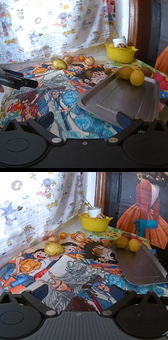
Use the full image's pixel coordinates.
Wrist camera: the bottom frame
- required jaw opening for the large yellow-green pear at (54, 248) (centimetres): 6.3
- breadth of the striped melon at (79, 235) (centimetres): 5.1
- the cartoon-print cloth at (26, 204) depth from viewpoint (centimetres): 22.1
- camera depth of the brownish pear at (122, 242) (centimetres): 38.8
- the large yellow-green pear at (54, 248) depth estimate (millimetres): 304
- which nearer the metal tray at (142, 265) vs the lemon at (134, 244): metal tray
